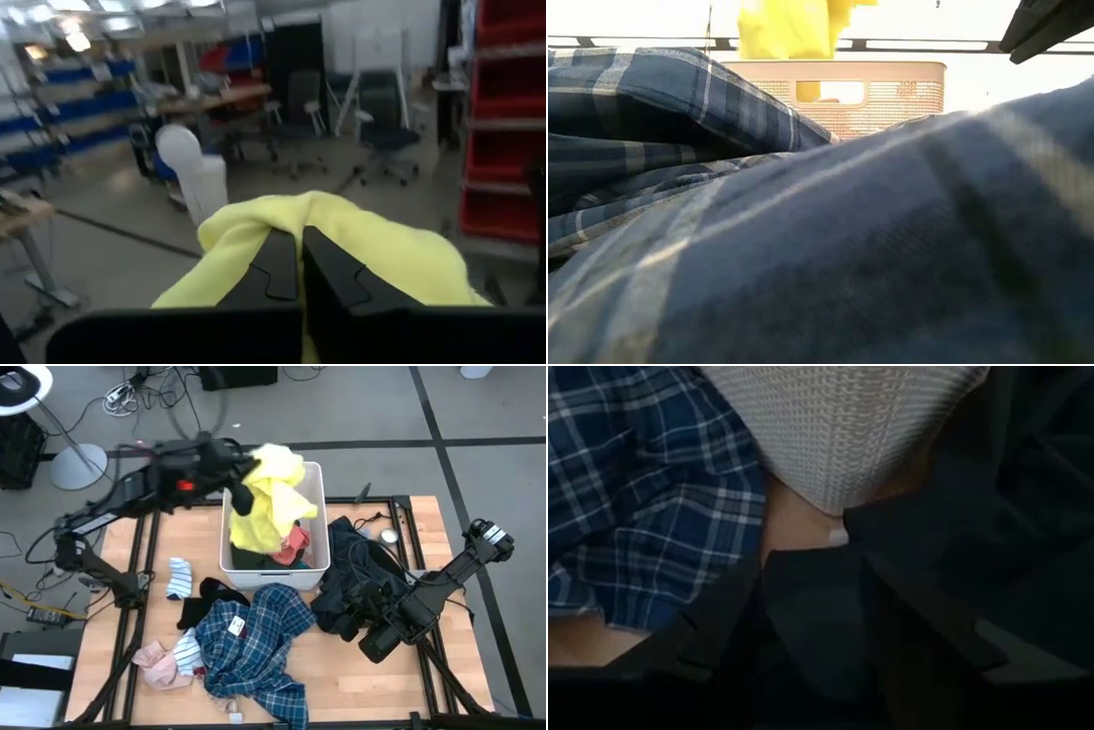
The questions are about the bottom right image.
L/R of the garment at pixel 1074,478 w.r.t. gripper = right
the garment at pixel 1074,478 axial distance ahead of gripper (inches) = 5
